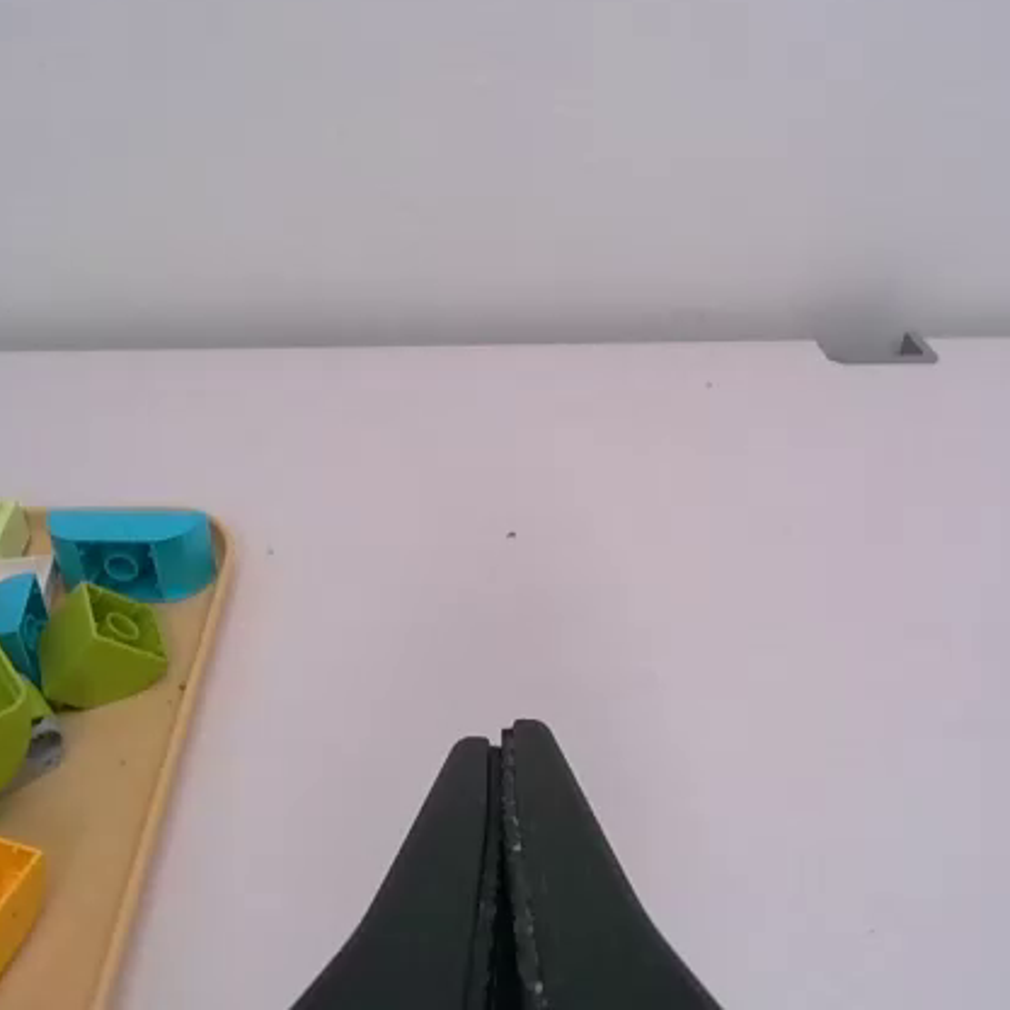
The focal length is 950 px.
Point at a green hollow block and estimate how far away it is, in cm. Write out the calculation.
Position in the image: (102, 647)
Edge pixels: (39, 645), (163, 645)
Apparent span = 163 − 39 = 124 px
True span ≈ 4.2 cm
Depth = focal length × true span ÷ apparent span = 950 × 4.2 ÷ 124 = 32.2 cm
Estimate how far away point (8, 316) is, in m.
0.571
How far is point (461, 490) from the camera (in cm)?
44.0
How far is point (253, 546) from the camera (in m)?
0.407
